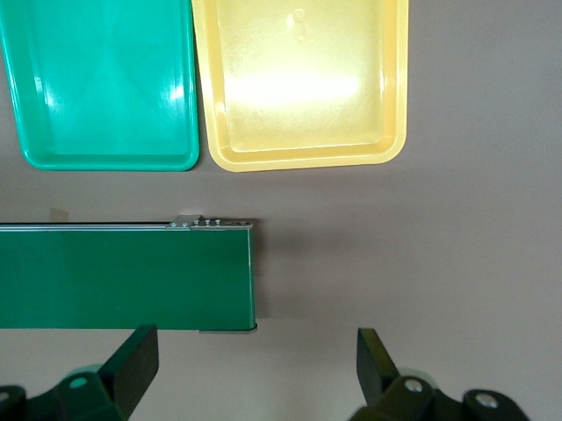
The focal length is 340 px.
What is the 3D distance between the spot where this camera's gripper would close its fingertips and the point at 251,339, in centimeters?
43.1

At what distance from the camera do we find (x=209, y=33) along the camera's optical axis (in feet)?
1.414

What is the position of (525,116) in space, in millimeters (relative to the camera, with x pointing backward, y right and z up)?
(-464, 334, 132)

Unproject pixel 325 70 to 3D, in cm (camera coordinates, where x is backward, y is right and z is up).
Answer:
(-45.6, 5.7, 19.1)

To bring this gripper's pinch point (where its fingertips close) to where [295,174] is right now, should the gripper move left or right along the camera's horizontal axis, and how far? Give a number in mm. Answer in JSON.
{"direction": "right", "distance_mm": 29}

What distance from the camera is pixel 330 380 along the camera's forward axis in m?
0.580

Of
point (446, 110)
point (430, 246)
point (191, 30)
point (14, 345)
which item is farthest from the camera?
point (14, 345)

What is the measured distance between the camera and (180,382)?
23.28 inches

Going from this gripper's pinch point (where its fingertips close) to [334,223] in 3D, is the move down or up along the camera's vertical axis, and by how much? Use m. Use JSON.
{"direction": "up", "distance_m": 0.043}

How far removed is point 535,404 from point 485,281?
25.7 cm

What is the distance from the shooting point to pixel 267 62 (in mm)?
455

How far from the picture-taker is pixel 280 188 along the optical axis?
499mm

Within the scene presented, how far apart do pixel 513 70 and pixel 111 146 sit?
0.565m

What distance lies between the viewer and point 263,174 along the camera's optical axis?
49.5 centimetres

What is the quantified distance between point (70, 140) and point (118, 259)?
0.192 m

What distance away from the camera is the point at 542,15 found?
0.432 meters

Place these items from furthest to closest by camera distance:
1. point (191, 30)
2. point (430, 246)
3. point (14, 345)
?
point (14, 345), point (430, 246), point (191, 30)

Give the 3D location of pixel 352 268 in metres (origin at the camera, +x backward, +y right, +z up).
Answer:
(-0.527, 0.107, -0.088)

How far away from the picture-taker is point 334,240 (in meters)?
0.517

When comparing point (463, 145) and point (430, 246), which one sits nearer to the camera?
point (463, 145)

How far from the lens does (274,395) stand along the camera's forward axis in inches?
23.28

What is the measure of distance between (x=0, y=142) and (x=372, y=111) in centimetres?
54.2

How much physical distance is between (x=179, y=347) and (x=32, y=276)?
0.247m

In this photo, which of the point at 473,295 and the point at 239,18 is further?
the point at 473,295

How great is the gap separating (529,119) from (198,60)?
0.457m

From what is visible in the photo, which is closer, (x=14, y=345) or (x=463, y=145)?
(x=463, y=145)

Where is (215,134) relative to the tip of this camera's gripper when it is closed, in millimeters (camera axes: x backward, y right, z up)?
(-292, -80, 164)
